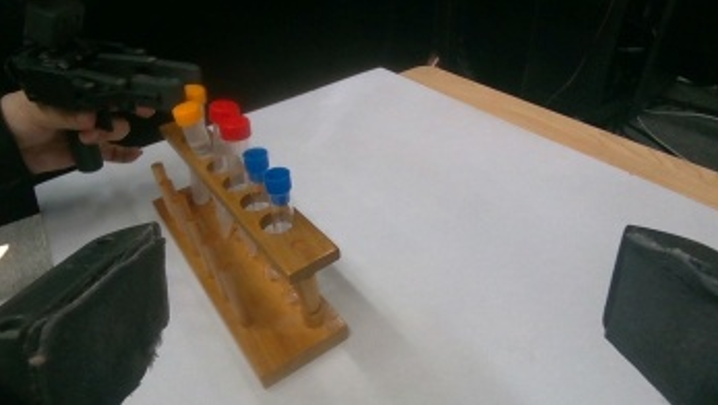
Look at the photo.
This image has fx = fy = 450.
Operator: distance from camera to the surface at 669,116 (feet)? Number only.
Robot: 5.9
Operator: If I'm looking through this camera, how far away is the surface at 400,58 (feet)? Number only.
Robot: 5.5
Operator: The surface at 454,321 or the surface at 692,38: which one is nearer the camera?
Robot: surface at 454,321
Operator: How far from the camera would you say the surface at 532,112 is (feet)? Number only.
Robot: 2.0
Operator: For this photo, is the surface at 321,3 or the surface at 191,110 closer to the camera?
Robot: surface at 191,110
